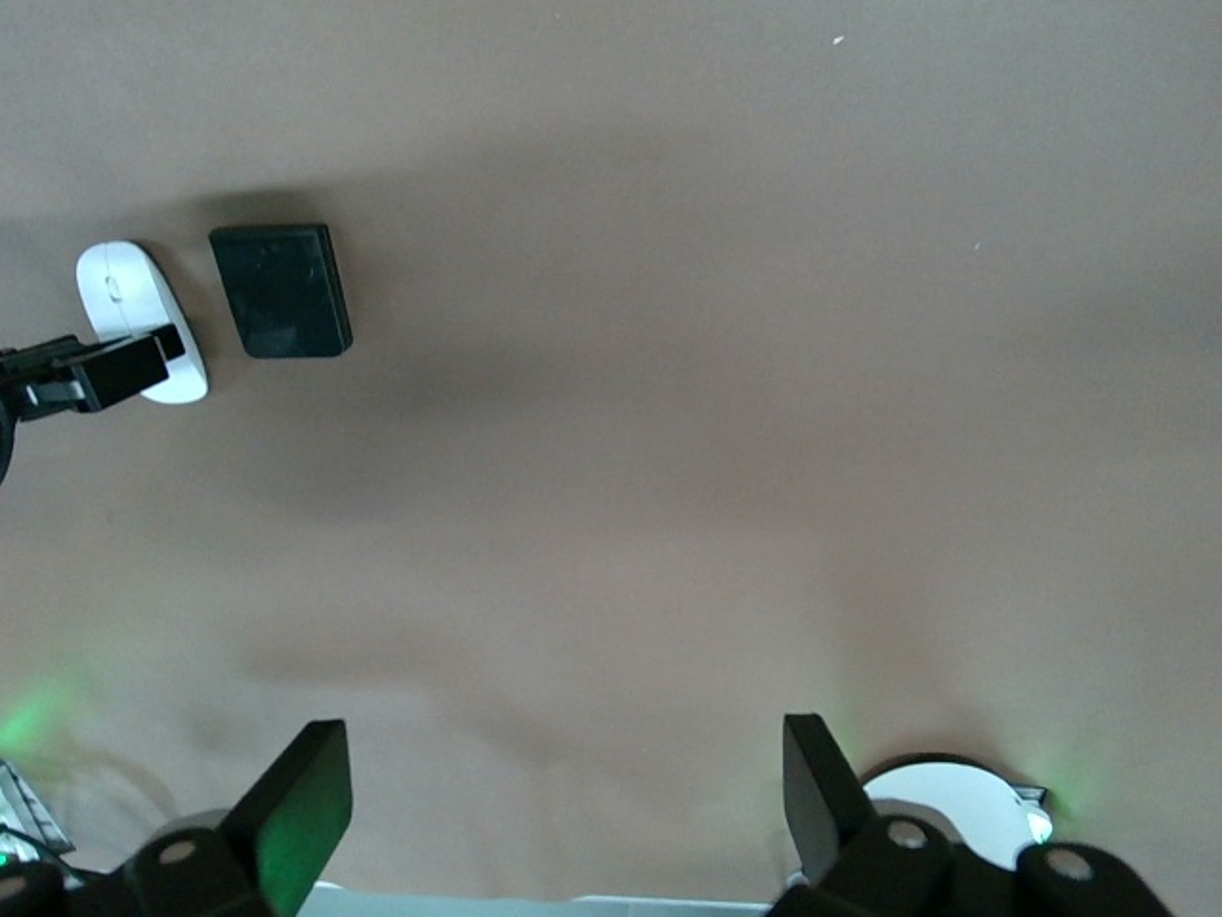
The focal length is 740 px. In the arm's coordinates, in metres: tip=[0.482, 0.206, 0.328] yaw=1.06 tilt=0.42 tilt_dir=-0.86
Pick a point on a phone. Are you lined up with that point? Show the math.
Phone: at (279, 293)
Going straight down, the gripper lands at: (671, 296)
Gap right in the image ≈ -0.245 m
Gap up in the image ≈ 0.001 m
Image right, in the arm's axes = (cos(yaw), sin(yaw)) = (cos(1.06), sin(1.06)) = (0.489, 0.872)
Image up, in the arm's axes = (-sin(yaw), cos(yaw)) = (-0.872, 0.489)
Move = gap right × image right + gap up × image up = -0.245 × (0.489, 0.872) + 0.001 × (-0.872, 0.489) = (-0.121, -0.213) m
Target = tip + move = (0.482, 0.206) + (-0.121, -0.213) = (0.361, -0.007) m
Distance to move = √((-0.121)² + (-0.213)²) = 0.245 m
Lined up (within 0.02 m)? 0.245 ≥ 0.02, so no
